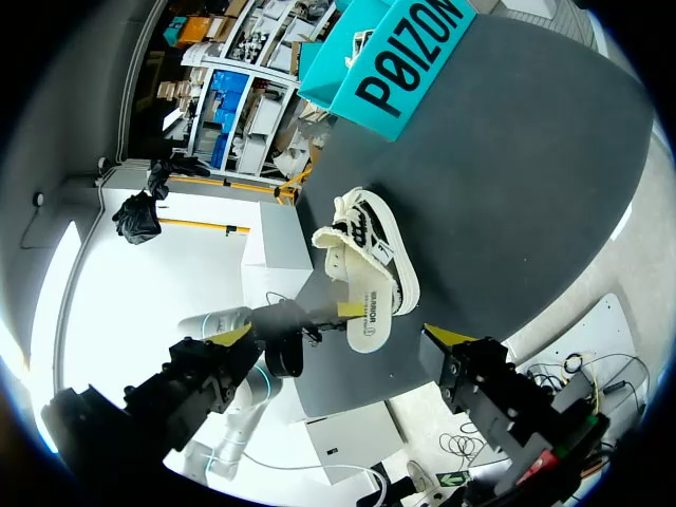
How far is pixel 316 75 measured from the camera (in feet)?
1.504

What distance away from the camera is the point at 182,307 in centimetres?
137.5

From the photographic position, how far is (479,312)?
0.803 ft

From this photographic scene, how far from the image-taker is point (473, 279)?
0.845ft

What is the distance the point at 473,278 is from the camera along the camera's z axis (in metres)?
0.258

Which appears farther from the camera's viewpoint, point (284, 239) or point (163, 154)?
point (163, 154)

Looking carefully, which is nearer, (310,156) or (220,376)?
(220,376)

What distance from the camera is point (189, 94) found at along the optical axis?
152.7cm

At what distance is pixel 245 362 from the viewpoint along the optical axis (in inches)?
3.71

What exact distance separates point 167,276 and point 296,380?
150.3cm

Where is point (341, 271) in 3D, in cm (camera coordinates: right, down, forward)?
(0.4, 3.4, 37.3)

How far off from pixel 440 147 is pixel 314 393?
0.721 m

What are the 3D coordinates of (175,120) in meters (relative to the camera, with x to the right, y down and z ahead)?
(-3.781, -3.019, 3.406)

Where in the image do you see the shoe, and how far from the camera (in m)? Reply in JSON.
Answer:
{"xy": [365, 270], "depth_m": 0.349}

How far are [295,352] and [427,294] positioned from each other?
219 millimetres

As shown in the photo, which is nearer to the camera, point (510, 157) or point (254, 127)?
point (510, 157)

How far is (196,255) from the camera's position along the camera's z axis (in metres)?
1.718

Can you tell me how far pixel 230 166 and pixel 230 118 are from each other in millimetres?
657
